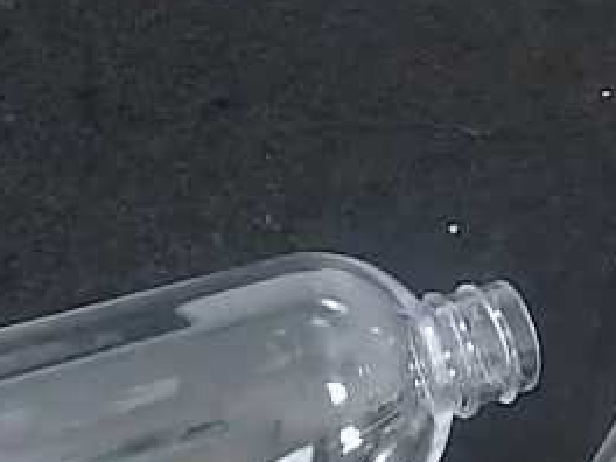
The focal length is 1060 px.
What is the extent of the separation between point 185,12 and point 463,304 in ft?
0.343

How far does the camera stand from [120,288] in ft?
0.640

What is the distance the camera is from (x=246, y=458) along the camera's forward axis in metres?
0.146

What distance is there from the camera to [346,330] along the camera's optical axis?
6.02 inches

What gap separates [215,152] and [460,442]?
75mm

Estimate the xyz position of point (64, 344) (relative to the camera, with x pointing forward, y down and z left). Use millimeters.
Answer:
(155, 16, 34)

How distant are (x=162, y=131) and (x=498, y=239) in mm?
69

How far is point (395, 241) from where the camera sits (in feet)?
0.660

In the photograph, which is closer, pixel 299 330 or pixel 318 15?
pixel 299 330

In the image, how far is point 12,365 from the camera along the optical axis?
0.152m

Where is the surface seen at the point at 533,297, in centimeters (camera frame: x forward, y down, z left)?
(19.4, 1.2, -4.2)

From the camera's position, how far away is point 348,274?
0.524ft

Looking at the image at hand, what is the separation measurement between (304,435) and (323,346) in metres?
0.013

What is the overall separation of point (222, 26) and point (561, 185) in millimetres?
78

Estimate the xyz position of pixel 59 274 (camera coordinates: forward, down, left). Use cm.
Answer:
(19.7, 0.8, 4.4)

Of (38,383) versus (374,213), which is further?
(374,213)

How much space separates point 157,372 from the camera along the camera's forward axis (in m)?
0.149

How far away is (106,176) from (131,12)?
0.137 ft

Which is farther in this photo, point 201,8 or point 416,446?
point 201,8

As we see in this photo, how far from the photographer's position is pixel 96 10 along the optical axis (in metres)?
0.232

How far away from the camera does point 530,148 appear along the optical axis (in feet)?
0.701
